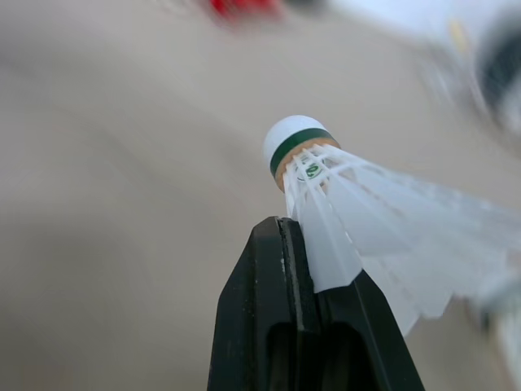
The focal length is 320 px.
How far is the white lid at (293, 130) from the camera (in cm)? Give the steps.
True span ≈ 2.1 cm
Opposite edges: (263, 150), (312, 119)
Apparent span = √((312 - 263)² + (150 - 119)²) = 58 px
Depth = focal length · true span / apparent span = 320 · 2.1 / 58 = 11.6 cm
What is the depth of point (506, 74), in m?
0.298
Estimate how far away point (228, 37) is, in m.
0.282
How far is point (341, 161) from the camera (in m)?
0.100
